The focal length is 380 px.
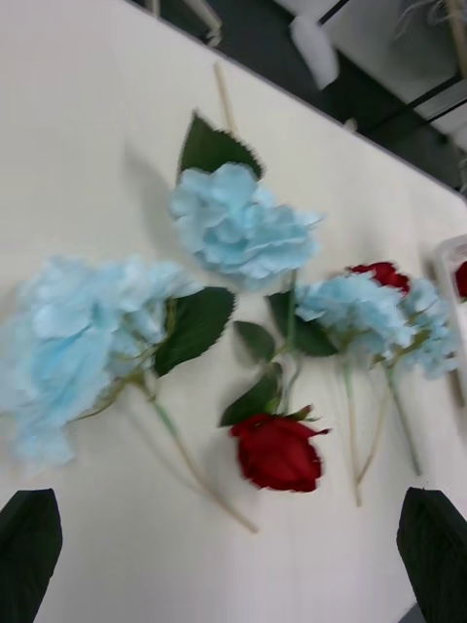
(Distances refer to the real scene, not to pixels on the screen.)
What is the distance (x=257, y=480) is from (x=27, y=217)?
0.29 meters

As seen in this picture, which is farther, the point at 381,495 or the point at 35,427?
the point at 381,495

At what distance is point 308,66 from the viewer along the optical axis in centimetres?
209.4

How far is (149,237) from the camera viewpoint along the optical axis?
351 millimetres

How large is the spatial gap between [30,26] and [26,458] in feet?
1.13

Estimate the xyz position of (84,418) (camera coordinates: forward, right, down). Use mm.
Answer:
(282, -109, 79)

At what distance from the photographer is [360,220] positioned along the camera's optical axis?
621 mm

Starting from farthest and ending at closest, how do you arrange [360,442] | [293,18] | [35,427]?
[293,18], [360,442], [35,427]

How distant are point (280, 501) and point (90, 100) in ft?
1.40

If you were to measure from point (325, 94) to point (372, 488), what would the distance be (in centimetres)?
225.8

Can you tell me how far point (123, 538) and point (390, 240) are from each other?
615 mm

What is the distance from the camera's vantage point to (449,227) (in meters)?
0.90

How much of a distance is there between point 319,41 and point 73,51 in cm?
220.3

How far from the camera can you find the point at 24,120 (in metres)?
0.30

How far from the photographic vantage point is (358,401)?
0.52 meters

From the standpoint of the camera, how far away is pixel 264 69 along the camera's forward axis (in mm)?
1819

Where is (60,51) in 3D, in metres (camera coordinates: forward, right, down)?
(0.329, -0.149, -0.228)

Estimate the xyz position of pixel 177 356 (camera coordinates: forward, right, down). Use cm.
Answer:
(31.2, -4.4, 3.7)

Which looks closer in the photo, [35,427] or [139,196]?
[35,427]

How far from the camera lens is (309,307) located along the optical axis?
1.410ft

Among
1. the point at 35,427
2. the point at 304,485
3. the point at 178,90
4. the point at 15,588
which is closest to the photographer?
the point at 15,588

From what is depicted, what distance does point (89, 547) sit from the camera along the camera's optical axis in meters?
0.27
